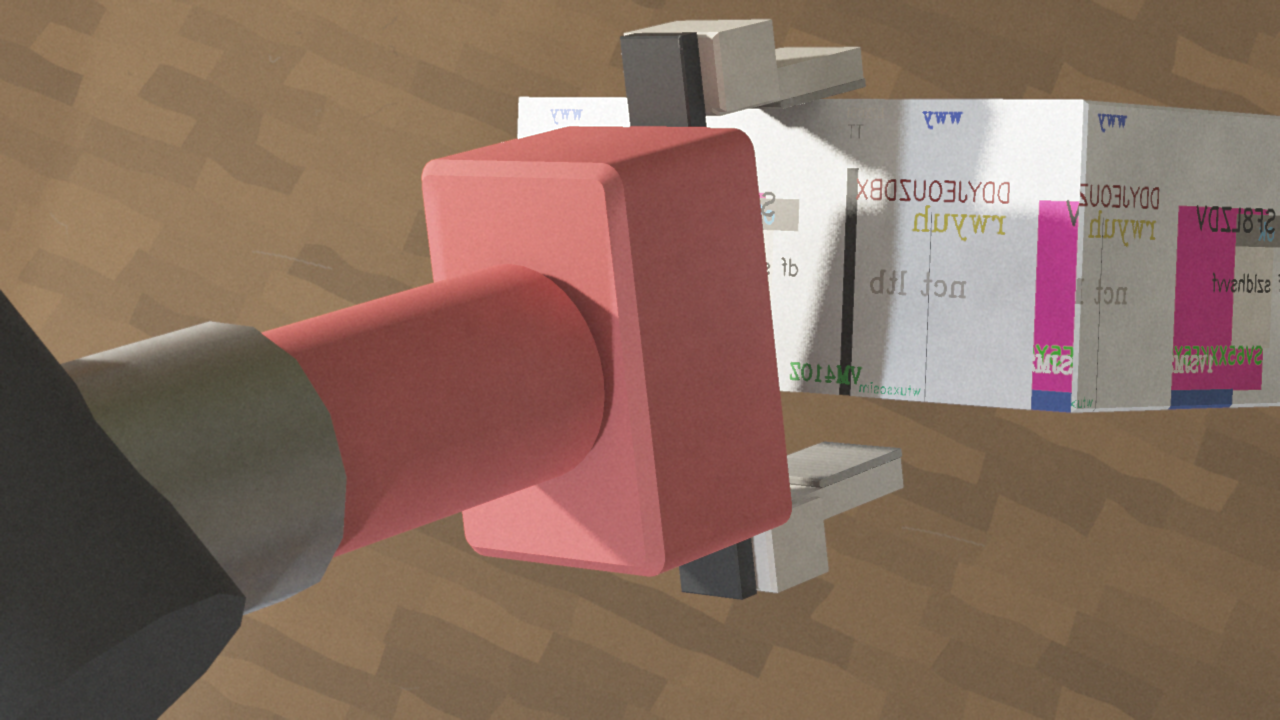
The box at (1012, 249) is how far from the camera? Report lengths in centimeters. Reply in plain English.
I'd say 74.3 cm.
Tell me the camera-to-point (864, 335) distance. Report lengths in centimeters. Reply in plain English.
77.0 cm or so.
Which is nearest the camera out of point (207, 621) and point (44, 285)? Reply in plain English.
Point (207, 621), it seems.
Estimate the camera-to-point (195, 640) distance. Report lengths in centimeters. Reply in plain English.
Roughly 62.1 cm from the viewpoint.
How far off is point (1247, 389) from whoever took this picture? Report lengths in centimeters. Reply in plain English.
It's about 78.1 cm away.
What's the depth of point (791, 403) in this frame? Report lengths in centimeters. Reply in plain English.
That's 175.2 cm.
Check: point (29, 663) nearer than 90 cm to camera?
Yes
